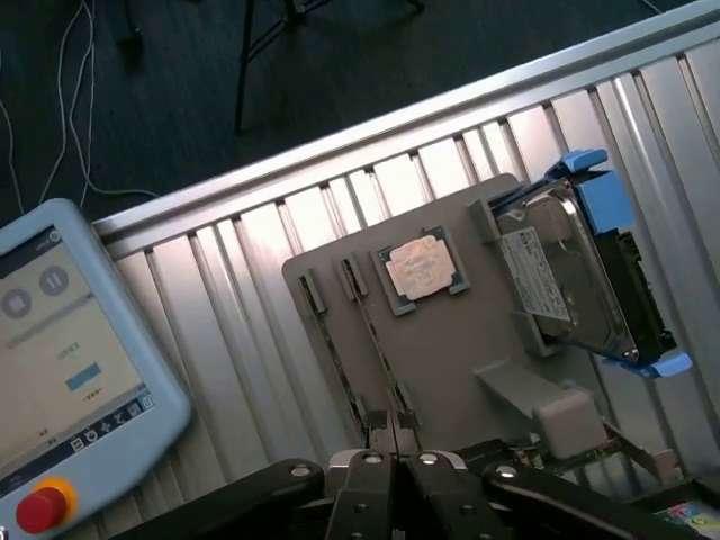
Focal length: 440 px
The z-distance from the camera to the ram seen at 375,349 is 36 centimeters.
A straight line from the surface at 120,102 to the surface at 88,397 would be 114 centimeters long.
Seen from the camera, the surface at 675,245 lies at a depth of 37 centimeters.
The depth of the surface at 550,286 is 28 centimeters.
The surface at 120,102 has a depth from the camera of 122 centimeters.
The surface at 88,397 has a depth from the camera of 34 centimeters.
